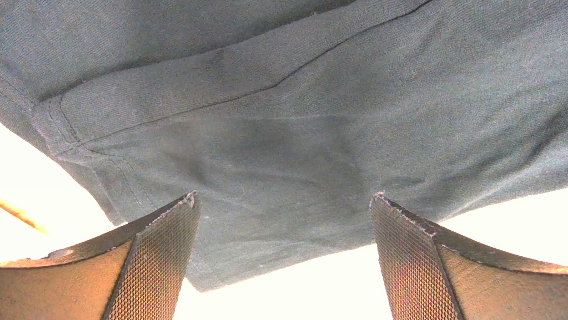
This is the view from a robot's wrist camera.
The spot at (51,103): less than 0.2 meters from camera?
Yes
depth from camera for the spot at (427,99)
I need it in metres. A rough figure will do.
It's about 0.13 meters away.
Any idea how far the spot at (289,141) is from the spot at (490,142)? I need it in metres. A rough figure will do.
It comes to 0.10 meters.
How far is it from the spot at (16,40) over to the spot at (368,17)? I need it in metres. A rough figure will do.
Around 0.16 meters, point to point.
